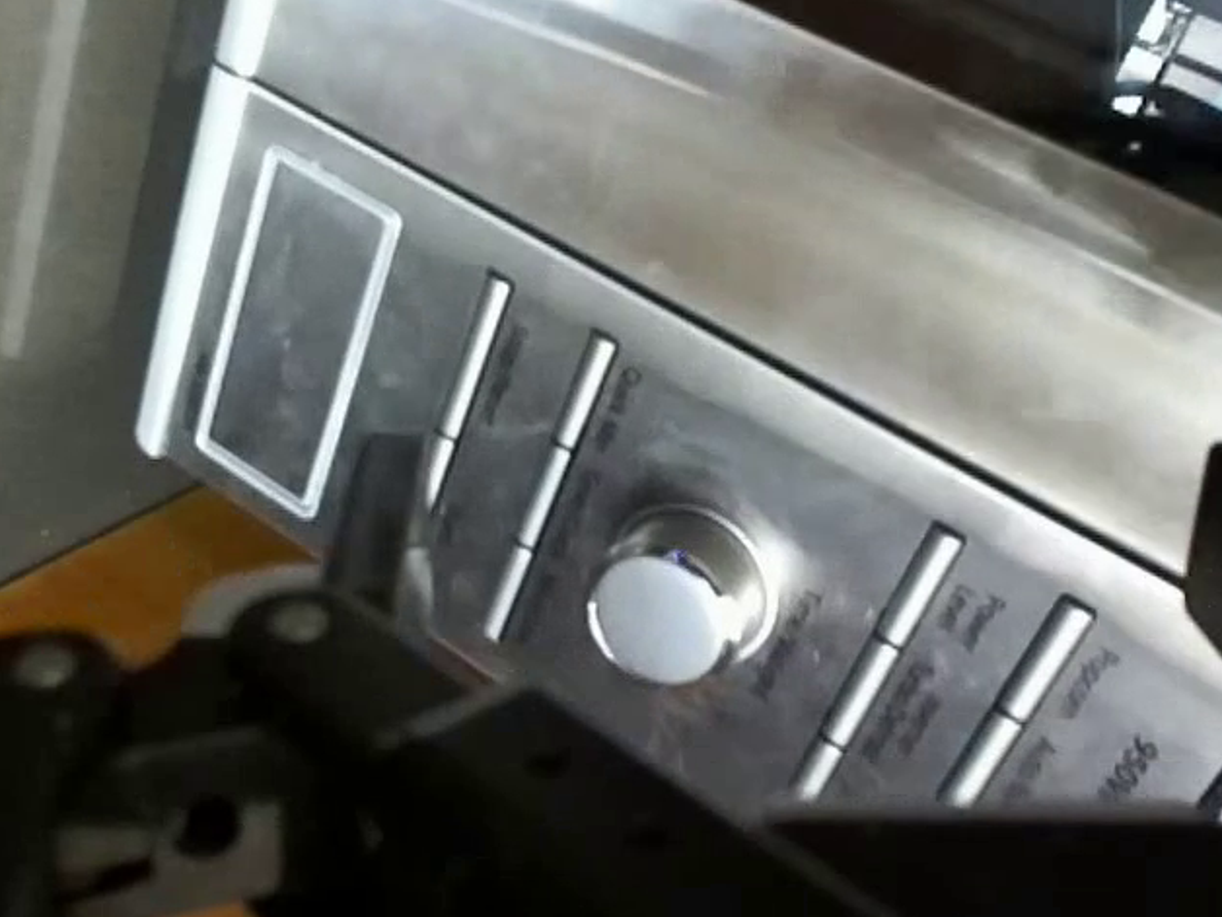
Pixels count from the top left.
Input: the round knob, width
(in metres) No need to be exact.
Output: 0.03
